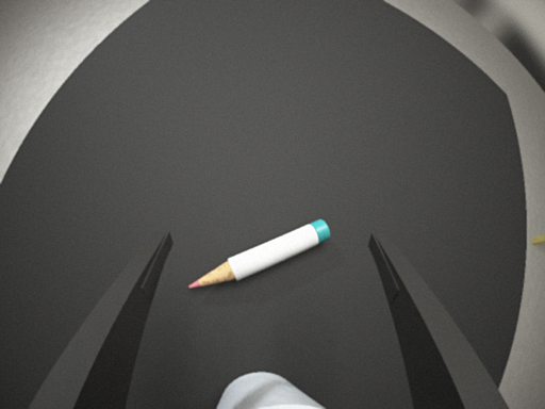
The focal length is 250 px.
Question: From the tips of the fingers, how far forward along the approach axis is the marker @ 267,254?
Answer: About 0.050 m.

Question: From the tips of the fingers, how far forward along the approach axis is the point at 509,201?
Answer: About 0.154 m.

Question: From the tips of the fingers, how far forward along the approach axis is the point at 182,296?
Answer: About 0.028 m.

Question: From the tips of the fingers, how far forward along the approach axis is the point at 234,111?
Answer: About 0.156 m.

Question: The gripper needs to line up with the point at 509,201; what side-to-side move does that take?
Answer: 0.381 m to the right.

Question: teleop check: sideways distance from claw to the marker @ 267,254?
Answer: 0.003 m to the left.

